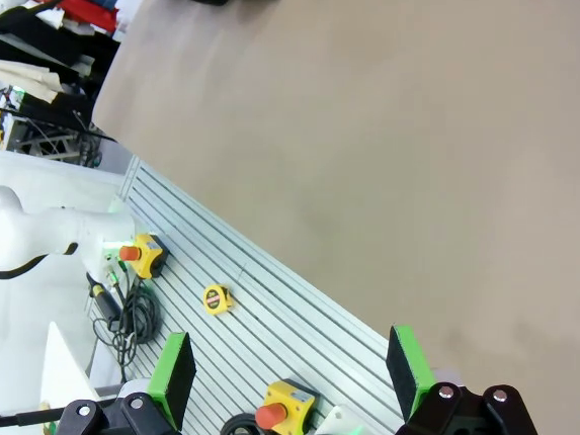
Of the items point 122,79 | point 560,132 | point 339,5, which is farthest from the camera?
point 122,79

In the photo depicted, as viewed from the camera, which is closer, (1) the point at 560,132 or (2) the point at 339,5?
(1) the point at 560,132

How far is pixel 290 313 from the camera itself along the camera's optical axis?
2.049 feet

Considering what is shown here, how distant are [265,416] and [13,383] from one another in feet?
6.473

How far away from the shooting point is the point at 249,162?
53.0 centimetres

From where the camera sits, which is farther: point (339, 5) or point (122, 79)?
point (122, 79)

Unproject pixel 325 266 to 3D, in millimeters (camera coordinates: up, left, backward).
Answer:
(-59, -43, -443)

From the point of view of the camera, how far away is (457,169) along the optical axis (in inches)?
14.36

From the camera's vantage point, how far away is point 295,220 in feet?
1.561

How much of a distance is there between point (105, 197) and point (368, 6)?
1.900 meters

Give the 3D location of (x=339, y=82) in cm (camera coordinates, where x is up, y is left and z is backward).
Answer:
(17.8, -6.5, -45.9)

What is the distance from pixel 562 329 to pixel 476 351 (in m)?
0.096

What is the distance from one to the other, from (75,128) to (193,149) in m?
2.523

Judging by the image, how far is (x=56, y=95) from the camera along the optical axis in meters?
1.433

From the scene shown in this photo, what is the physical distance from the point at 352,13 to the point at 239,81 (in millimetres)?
210

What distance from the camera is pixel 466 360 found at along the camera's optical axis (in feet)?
1.097

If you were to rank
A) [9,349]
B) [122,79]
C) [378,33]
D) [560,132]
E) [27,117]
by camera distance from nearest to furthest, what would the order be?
1. [560,132]
2. [378,33]
3. [122,79]
4. [9,349]
5. [27,117]

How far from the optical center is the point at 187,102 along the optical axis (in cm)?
63.4

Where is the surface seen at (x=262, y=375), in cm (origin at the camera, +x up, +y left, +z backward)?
(-29.4, 5.0, -64.0)

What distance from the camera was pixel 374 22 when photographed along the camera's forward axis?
1.434ft

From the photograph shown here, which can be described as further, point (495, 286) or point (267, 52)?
point (267, 52)

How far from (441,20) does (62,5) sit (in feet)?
5.230

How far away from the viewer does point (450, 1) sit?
377mm
